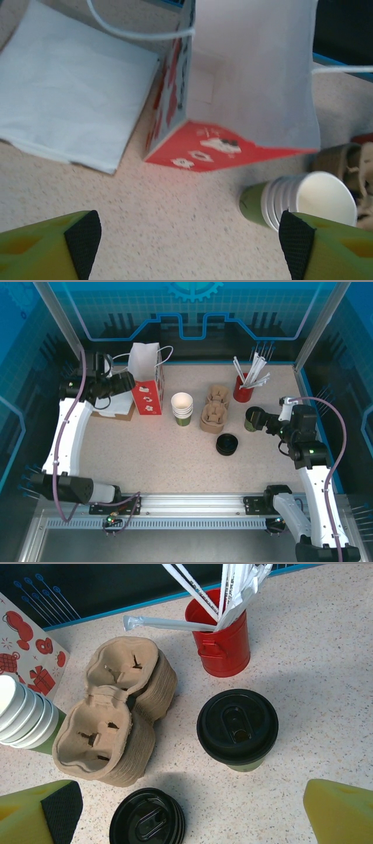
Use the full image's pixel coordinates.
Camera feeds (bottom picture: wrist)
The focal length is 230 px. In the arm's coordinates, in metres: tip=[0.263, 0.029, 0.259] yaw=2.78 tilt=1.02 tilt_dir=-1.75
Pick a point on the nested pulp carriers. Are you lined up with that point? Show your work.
Nested pulp carriers: at (113, 716)
Going straight down, the gripper lands at: (243, 824)
Error right in the image: about -0.150 m
Error up in the image: about 0.131 m
Image right, in the arm's axes = (cos(yaw), sin(yaw)) = (cos(2.78), sin(2.78)) = (-0.935, 0.354)
Image up, in the arm's axes = (-sin(yaw), cos(yaw)) = (-0.354, -0.935)
Move = error right * image right + error up * image up = -0.150 * (-0.935, 0.354) + 0.131 * (-0.354, -0.935) = (0.094, -0.176) m
New position = tip + move = (0.263, 0.029) + (0.094, -0.176) = (0.357, -0.147) m
Distance to move = sqrt(0.094^2 + (-0.176)^2) = 0.200 m
Lined up (within 0.02 m)? 0.200 >= 0.02, so no
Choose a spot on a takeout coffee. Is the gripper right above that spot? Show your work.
Takeout coffee: at (237, 727)
Going straight down, the gripper lands at: (243, 824)
Error right in the image: about 0.015 m, after correcting for the viewing angle (in raw pixels, the point is left of the landing spot)
Error up in the image: about 0.086 m
Image right, in the arm's axes = (cos(yaw), sin(yaw)) = (cos(2.78), sin(2.78)) = (-0.935, 0.354)
Image up, in the arm's axes = (-sin(yaw), cos(yaw)) = (-0.354, -0.935)
Move = error right * image right + error up * image up = 0.015 * (-0.935, 0.354) + 0.086 * (-0.354, -0.935) = (-0.044, -0.075) m
New position = tip + move = (0.263, 0.029) + (-0.044, -0.075) = (0.219, -0.046) m
Distance to move = sqrt((-0.044)^2 + (-0.075)^2) = 0.087 m
Lined up (within 0.02 m)? 0.087 >= 0.02, so no
